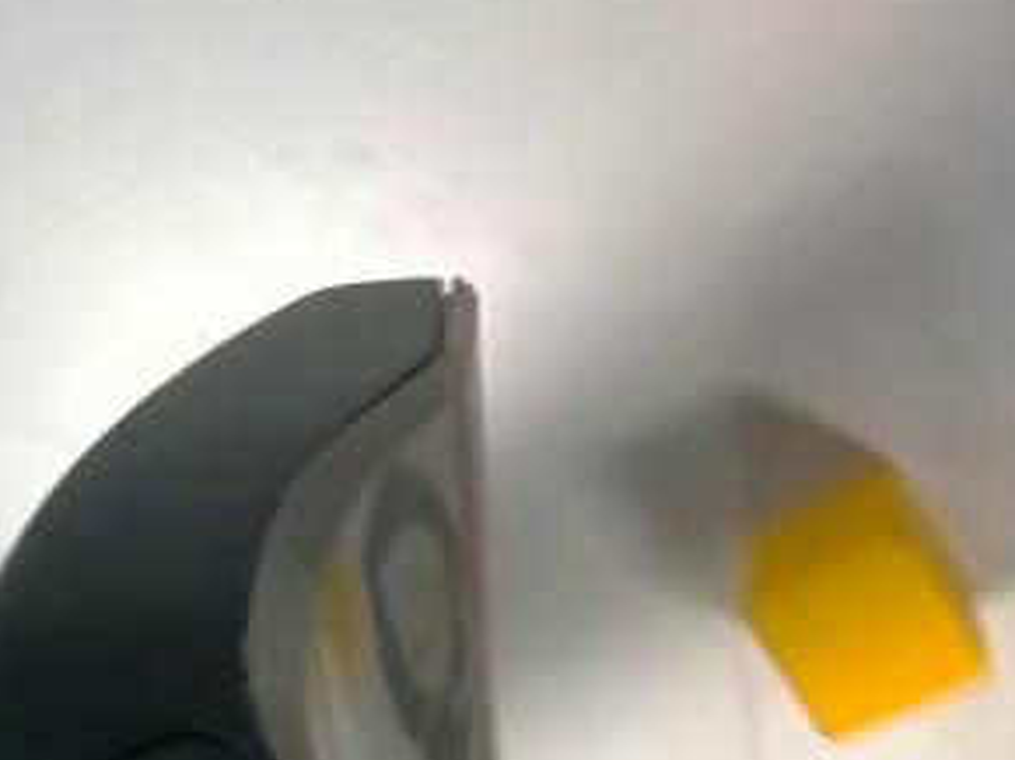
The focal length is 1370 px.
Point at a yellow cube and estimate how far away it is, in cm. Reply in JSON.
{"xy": [859, 607], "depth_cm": 29.2}
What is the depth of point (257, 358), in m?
0.103
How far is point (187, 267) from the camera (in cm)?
34.7
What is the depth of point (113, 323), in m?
0.358
